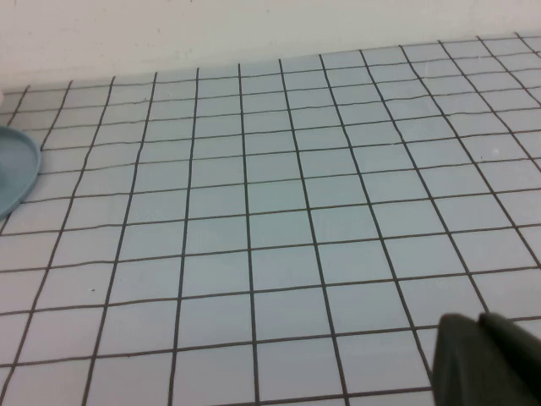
Input: Compute the depth of the surface at (489, 217) in camera coordinates. (in inches) No need to be exact. Leave out the unit.
Output: 14
Input: What is the depth value of the surface at (331, 142)? (in inches) No need to be exact. Leave out the unit.
Output: 17
Input: Is the surface at (136, 178) set back farther from the camera than the surface at (210, 381)? (Y/N)
Output: Y
Input: Tell me if the surface at (173, 201) is beyond 6 inches from the camera. (Y/N)
Output: Y
Input: Give the depth of the surface at (185, 195) relative to the camera. (in inches) No need to be exact. Leave out the unit.
Output: 15
Input: distance from camera to the surface at (377, 348)? (in inches) No need to be exact. Leave out the unit.
Output: 11
Input: If I drew a straight line from the surface at (489, 217) to the surface at (136, 178), how long would it be? (in inches) No need to be exact. Leave out the unit.
Output: 10
